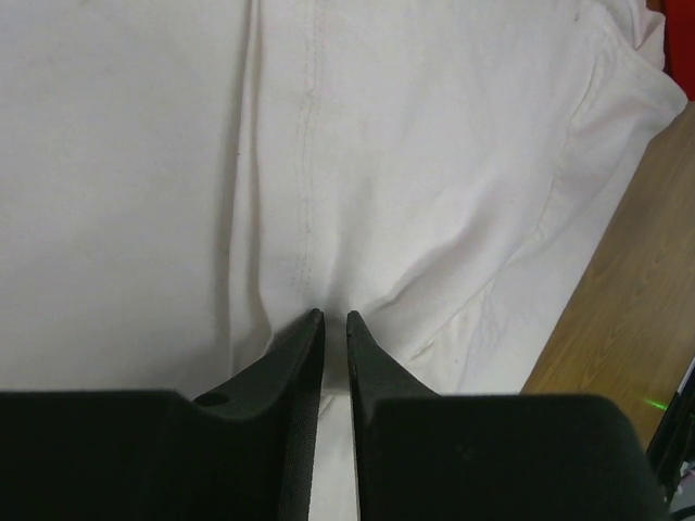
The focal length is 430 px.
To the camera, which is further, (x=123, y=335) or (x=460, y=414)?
(x=123, y=335)

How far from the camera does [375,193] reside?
5.86 inches

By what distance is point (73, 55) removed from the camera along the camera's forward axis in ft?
0.312

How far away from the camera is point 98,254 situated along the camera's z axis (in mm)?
102

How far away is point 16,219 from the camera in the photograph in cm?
9.2

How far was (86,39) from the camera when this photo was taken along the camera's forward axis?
0.096 m

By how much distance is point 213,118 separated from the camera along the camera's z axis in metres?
0.115

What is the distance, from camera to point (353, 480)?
0.165 meters

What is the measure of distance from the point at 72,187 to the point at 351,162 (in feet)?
0.261

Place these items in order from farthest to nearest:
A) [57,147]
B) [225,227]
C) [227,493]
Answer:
[225,227] > [57,147] > [227,493]

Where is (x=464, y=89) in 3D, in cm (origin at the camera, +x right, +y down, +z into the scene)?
(4.6, -7.1, 17.1)

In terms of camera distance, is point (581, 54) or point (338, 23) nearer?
point (338, 23)

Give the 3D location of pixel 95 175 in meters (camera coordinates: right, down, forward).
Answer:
(-0.061, -0.021, 0.100)

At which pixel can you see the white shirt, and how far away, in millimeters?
(434,163), 166 millimeters

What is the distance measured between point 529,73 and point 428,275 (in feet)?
0.366

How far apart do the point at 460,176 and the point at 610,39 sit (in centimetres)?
14.8

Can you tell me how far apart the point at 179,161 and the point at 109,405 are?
9.0 cm

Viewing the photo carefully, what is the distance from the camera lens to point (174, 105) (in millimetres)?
109
